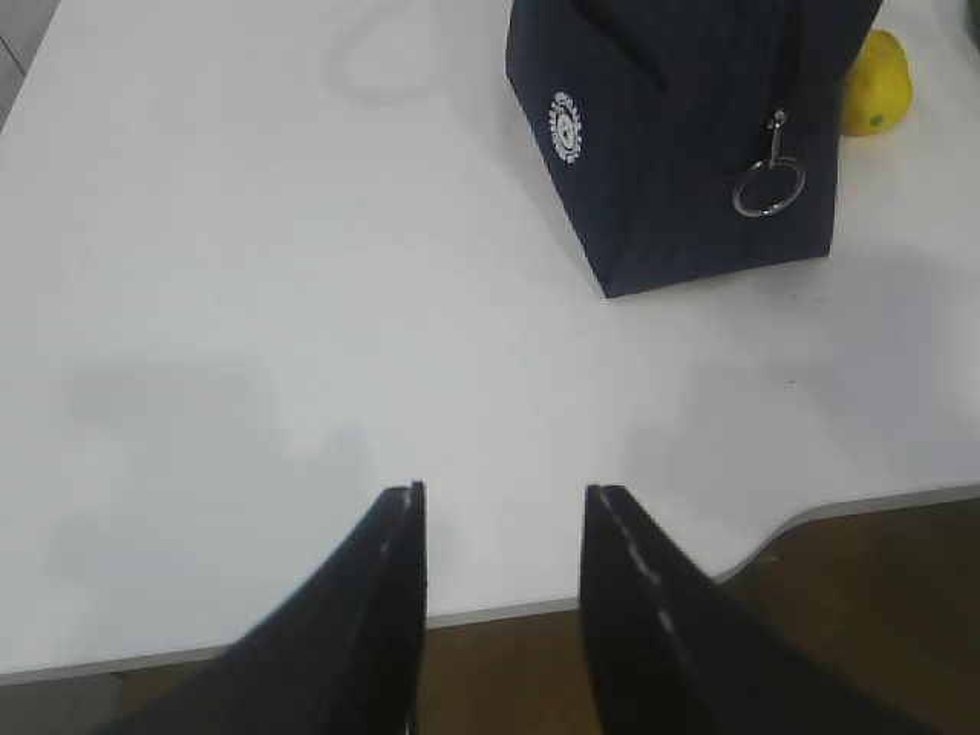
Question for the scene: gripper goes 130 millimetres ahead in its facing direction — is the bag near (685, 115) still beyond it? yes
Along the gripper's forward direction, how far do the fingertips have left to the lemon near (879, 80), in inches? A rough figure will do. Close to 13 inches.
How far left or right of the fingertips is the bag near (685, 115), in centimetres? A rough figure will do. Looks like 7 centimetres to the right.
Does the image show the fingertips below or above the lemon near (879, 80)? The fingertips appear below the lemon near (879, 80) in the image.
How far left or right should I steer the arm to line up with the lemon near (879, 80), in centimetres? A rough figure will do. Something like 21 centimetres to the right.
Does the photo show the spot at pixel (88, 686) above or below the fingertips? The spot at pixel (88, 686) appears below the fingertips in the photo.
